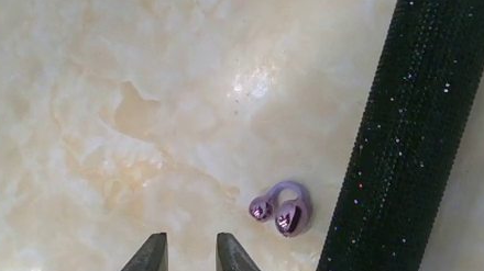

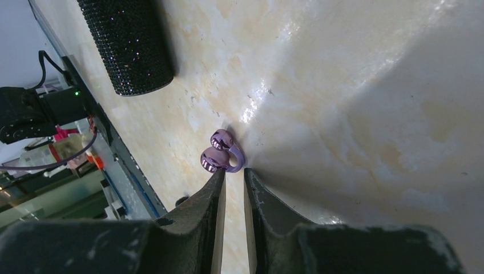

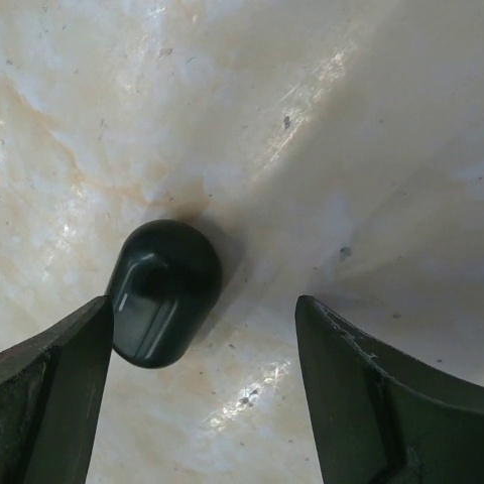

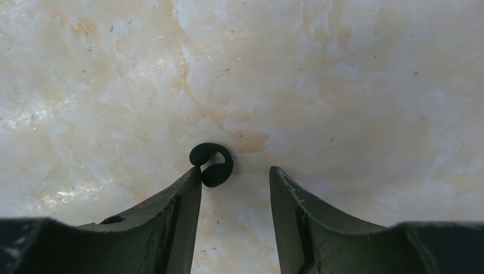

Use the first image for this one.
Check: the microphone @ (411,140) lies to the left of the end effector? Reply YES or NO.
NO
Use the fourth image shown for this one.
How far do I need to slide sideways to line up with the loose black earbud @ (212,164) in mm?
It's 14 millimeters left.
